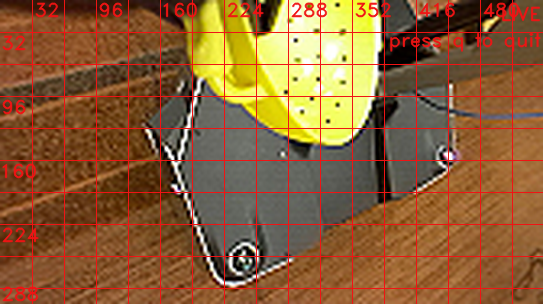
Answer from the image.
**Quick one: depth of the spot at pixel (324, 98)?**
It's about 200 mm away.

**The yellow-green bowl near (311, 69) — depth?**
194 mm, roughly.

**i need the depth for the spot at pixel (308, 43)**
That's 188 mm.

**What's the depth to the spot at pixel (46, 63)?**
Looks like 614 mm.

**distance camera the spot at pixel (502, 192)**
I'd estimate 1252 mm.

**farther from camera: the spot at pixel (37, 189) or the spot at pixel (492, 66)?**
I'd go with the spot at pixel (37, 189).

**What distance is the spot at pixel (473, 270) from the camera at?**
Close to 1189 mm.

